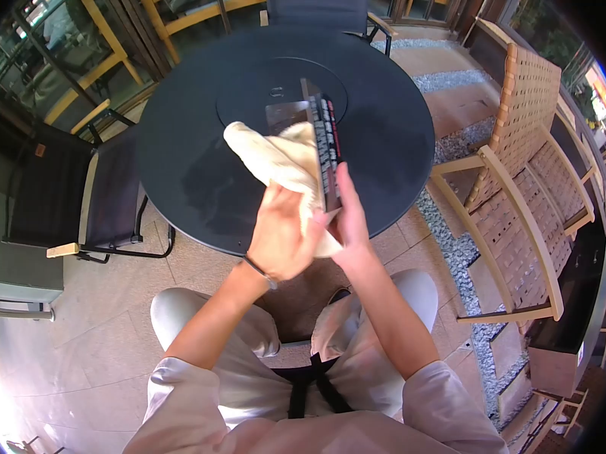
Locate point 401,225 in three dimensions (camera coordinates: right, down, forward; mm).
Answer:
(412, -7, 908)

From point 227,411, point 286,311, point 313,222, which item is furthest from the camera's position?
point 286,311

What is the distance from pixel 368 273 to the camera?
0.298 metres

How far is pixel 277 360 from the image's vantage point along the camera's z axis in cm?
77.3

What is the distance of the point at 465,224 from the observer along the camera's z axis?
62.4 cm

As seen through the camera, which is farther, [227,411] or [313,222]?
[227,411]

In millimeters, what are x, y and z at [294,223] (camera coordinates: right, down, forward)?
(-9, -4, 257)

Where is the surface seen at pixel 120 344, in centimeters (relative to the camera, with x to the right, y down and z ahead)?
(-85.0, 55.8, 73.6)

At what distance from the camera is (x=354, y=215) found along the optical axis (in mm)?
277

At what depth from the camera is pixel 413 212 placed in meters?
0.926

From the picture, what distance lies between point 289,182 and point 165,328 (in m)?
0.299

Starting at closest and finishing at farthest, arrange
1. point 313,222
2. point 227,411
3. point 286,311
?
point 313,222 → point 227,411 → point 286,311

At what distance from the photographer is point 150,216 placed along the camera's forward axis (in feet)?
2.890

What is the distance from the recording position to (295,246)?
0.848 ft

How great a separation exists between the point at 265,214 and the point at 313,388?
405mm

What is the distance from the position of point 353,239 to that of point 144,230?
0.946 metres

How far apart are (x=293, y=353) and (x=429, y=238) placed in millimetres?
727

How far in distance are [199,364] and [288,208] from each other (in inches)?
10.00

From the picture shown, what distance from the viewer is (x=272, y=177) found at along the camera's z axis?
263 mm

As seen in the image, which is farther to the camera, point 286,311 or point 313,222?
point 286,311

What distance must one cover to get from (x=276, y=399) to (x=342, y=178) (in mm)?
421

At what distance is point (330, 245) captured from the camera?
0.893 ft
